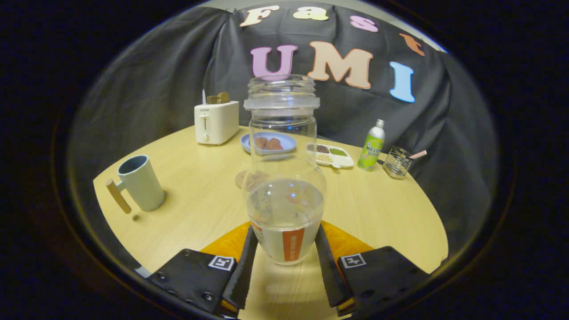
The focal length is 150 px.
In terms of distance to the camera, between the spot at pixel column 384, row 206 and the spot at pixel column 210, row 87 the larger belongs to the spot at pixel column 210, row 87.
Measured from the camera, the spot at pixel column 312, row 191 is ninety millimetres away.
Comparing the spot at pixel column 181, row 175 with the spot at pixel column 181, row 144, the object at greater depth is the spot at pixel column 181, row 144.
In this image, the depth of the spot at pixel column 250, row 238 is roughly one hundred eight millimetres.
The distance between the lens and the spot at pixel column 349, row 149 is six hundred twelve millimetres.
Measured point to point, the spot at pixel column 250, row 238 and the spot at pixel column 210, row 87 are one thousand one hundred forty-five millimetres apart.
